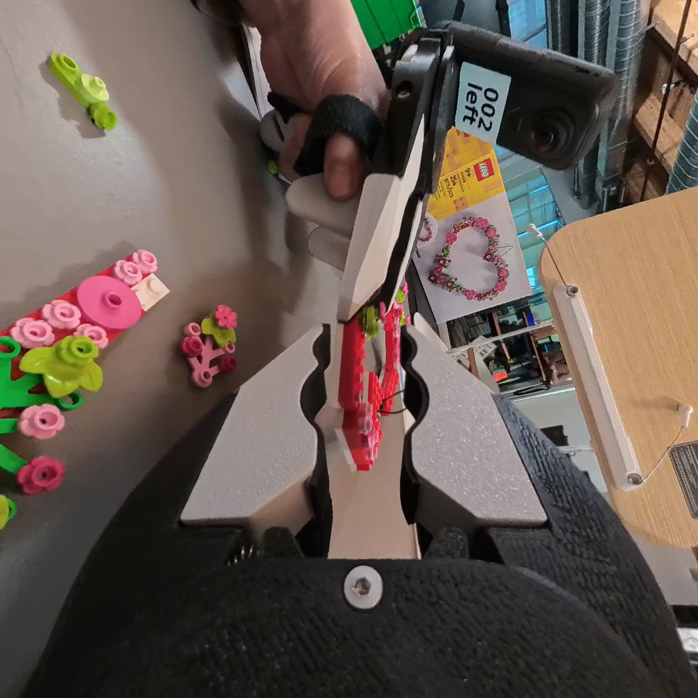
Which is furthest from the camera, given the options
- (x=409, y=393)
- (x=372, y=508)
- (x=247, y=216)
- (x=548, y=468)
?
(x=372, y=508)

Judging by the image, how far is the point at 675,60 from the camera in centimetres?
322.6

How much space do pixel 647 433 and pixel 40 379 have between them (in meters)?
0.444

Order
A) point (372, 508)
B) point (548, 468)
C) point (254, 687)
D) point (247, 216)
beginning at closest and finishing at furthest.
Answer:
point (254, 687)
point (548, 468)
point (247, 216)
point (372, 508)

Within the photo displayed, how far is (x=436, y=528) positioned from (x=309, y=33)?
22.1 centimetres

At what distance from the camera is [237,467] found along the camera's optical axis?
0.074m

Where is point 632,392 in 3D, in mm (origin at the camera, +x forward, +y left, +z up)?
(321, -289, -44)

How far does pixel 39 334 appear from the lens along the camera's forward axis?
3.33 inches

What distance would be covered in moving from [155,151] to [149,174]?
0.56 inches

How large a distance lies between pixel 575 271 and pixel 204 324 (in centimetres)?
37.6

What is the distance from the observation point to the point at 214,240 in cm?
15.6

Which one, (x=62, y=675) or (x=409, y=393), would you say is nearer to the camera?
(x=62, y=675)

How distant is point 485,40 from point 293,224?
14.3 cm

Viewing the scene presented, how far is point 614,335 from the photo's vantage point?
33.1cm

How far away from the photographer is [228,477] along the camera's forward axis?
0.236 feet

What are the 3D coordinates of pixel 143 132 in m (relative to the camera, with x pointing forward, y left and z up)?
(0.140, 0.082, 0.086)

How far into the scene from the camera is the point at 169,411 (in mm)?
115

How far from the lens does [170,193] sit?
0.468 ft

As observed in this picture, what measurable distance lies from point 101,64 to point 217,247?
0.238 feet

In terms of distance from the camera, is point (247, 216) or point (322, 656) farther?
point (247, 216)

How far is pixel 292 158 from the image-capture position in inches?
7.66

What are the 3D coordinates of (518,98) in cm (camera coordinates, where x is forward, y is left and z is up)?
(17.7, -9.1, 13.4)

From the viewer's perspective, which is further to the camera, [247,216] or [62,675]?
[247,216]
